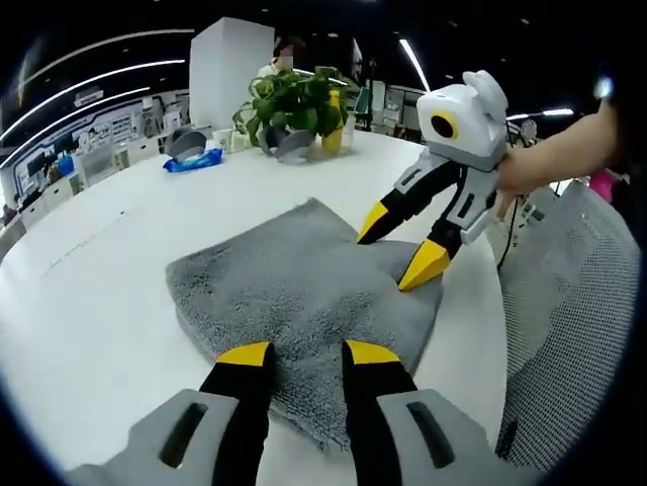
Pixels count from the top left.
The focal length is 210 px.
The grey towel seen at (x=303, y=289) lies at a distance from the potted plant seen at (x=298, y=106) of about 53.9 cm.
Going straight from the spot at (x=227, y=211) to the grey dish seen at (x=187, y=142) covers 32.9 cm.
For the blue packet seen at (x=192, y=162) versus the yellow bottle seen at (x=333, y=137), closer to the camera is the blue packet.
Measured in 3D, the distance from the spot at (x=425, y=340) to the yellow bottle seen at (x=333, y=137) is 60.9 cm.
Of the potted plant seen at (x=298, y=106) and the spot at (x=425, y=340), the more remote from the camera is the potted plant seen at (x=298, y=106).
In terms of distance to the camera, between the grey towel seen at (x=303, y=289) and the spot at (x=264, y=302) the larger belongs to the grey towel seen at (x=303, y=289).
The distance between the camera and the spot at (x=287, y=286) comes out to 16.3 cm.
